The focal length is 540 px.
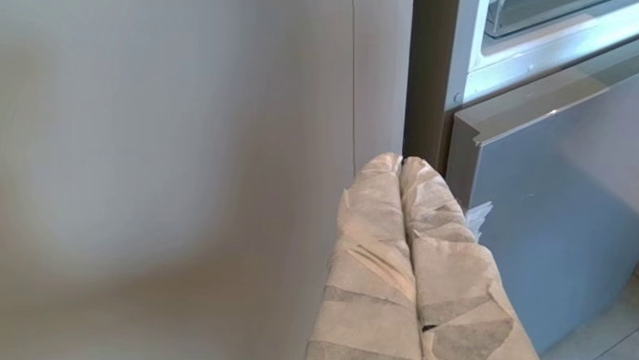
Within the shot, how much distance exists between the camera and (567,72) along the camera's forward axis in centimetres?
64.0

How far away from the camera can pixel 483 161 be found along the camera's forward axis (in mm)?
574

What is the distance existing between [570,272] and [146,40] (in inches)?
33.31

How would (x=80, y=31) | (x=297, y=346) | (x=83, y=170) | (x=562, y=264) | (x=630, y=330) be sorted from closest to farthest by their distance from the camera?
(x=80, y=31) < (x=83, y=170) < (x=297, y=346) < (x=562, y=264) < (x=630, y=330)

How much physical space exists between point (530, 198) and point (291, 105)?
0.36m

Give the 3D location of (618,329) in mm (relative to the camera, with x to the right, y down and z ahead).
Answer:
(734, 367, 1251)

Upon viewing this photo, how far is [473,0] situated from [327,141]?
198 mm

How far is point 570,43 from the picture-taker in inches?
25.04

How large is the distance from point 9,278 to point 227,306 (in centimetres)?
23.8

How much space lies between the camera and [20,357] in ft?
1.67

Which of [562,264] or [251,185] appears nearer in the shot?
[251,185]

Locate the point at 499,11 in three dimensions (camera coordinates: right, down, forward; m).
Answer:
(0.195, -0.182, 0.574)

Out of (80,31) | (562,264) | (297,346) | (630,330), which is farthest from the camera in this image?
(630,330)

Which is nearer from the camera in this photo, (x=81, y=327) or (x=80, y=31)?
(x=80, y=31)

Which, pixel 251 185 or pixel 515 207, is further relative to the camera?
pixel 515 207

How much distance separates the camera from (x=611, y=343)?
1227 millimetres

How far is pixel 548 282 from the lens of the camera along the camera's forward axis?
2.998 feet

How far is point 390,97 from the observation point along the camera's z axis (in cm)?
56.6

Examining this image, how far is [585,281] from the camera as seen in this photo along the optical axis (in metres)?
1.03

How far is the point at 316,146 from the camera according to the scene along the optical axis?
55.1cm

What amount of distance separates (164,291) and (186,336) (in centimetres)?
9.1

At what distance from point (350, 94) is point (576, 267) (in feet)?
2.13

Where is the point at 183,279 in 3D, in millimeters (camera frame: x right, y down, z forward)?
(-141, 104, 564)
